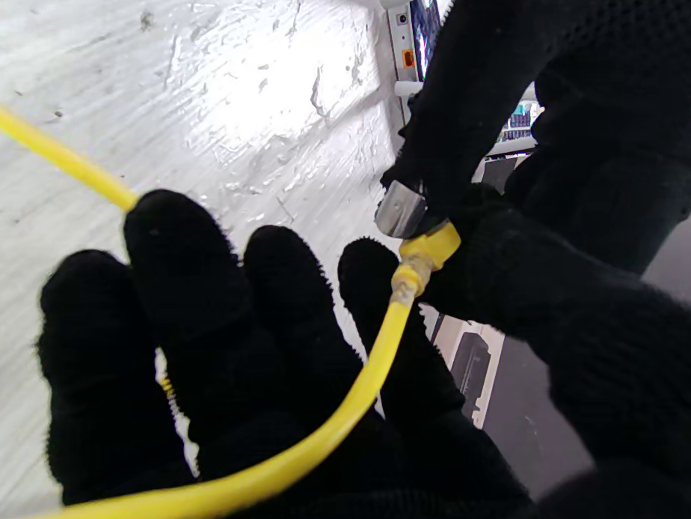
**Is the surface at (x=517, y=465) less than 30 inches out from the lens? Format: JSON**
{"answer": true}

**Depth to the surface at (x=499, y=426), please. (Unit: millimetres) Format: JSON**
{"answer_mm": 485}

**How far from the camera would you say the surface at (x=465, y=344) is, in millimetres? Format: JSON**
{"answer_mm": 590}

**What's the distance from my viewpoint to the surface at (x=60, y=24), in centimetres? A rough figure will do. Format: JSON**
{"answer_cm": 15}

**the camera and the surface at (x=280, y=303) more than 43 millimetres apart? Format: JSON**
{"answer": true}

